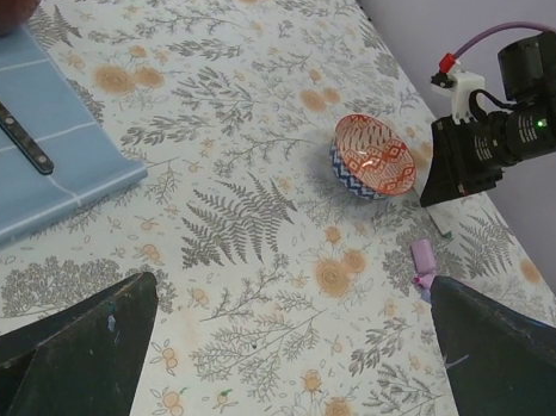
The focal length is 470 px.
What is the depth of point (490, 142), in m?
0.520
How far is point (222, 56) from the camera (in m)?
0.593
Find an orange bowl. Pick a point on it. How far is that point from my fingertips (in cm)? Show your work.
Where the fingertips would meet: pixel (293, 286), depth ≈ 14.9 cm
Orange bowl: pixel (374, 153), depth ≈ 60.9 cm
Forward = object depth − fingertip depth = 60.9 − 14.9 = 46.0 cm
Right of the fingertips ≈ 10.1 cm
Down from the fingertips ≈ -11.7 cm
Total distance = √(forward² + right² + down²) = √(46.0² + 10.1² + (-11.7)²) = 48.5 cm
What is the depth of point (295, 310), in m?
0.465
